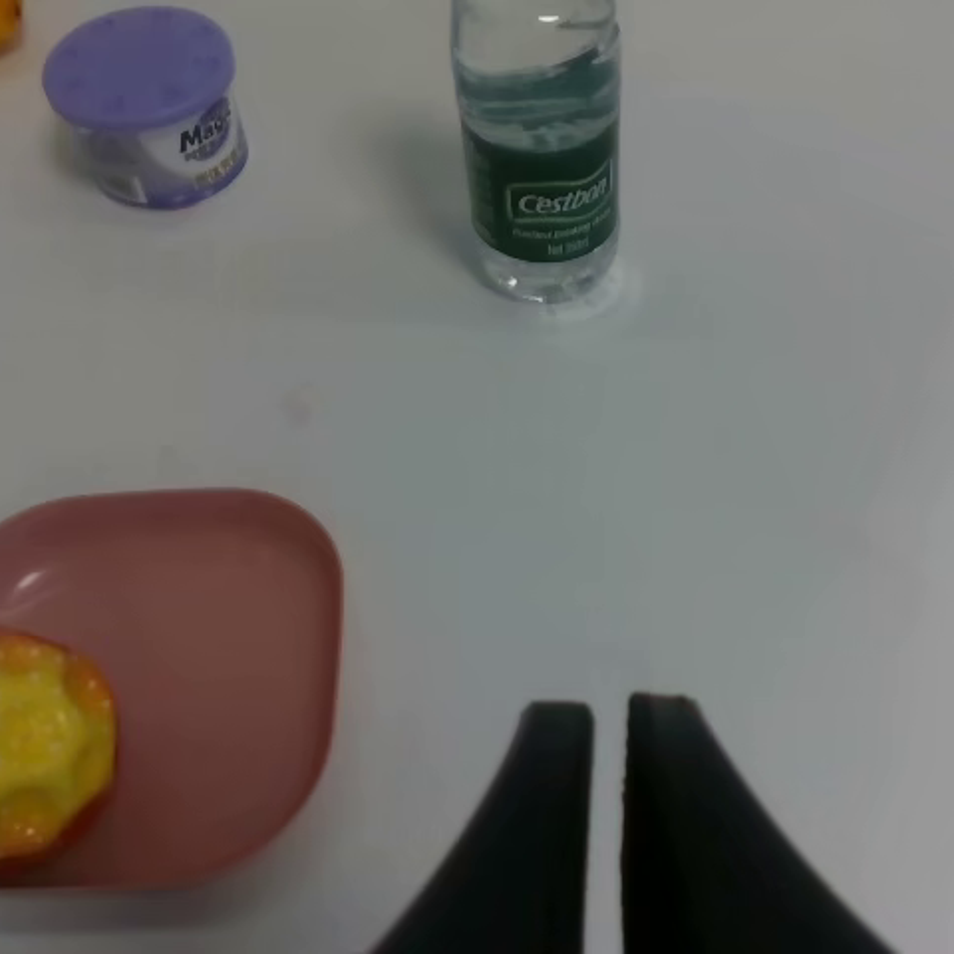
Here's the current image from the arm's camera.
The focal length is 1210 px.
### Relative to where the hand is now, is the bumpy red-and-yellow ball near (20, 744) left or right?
Left.

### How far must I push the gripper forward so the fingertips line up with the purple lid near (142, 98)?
Approx. 389 millimetres.

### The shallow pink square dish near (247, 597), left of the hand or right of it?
Left.

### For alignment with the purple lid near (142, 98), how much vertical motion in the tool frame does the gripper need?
Up 28 millimetres.

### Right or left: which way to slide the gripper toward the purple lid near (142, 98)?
Left.

